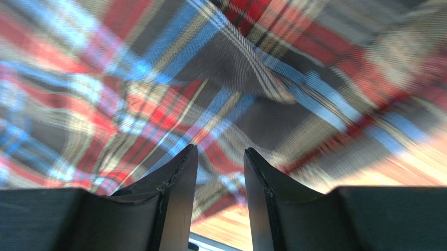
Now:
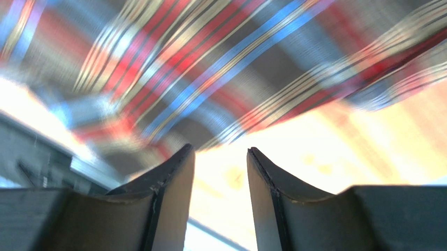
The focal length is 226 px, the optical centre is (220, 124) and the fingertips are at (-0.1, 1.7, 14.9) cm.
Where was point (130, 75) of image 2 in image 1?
[110, 121]
